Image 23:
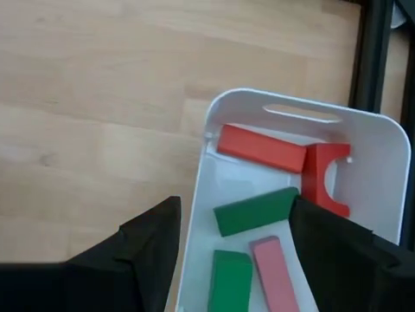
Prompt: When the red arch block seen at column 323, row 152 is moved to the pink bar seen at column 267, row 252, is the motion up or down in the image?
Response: down

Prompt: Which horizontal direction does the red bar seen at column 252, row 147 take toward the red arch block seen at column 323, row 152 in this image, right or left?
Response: right

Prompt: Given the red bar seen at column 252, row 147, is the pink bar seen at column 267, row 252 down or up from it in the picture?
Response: down

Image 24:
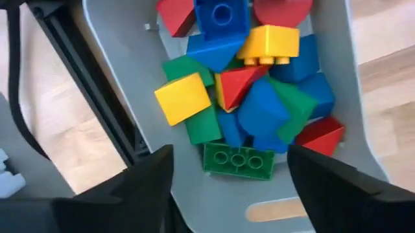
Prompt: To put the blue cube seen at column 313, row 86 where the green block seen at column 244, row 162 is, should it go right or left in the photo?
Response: left

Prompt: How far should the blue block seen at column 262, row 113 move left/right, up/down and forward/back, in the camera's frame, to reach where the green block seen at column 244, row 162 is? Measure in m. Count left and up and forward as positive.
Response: [0.007, -0.042, 0.037]

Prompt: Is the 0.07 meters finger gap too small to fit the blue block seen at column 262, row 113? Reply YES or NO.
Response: NO

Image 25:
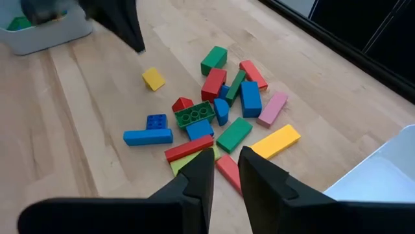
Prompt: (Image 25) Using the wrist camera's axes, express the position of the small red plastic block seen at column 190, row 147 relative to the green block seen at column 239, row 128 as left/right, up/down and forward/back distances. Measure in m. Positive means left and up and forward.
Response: [0.079, -0.026, -0.027]

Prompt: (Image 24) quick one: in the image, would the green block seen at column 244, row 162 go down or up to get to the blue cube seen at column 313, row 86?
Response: up

